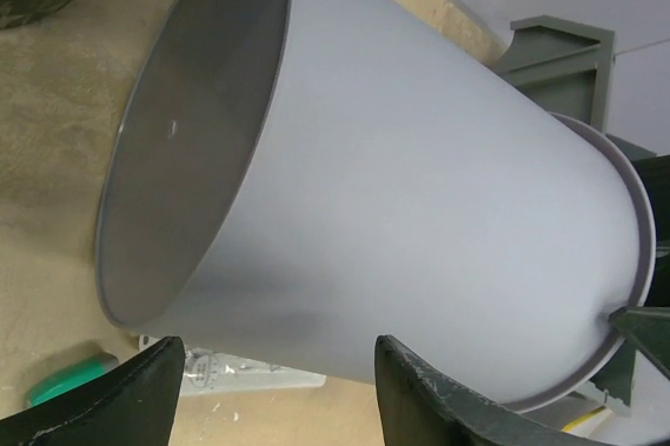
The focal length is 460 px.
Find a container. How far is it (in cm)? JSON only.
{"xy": [392, 194], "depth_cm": 16.7}
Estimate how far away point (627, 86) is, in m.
0.753
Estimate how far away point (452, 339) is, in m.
0.212
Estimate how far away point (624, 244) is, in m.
0.255
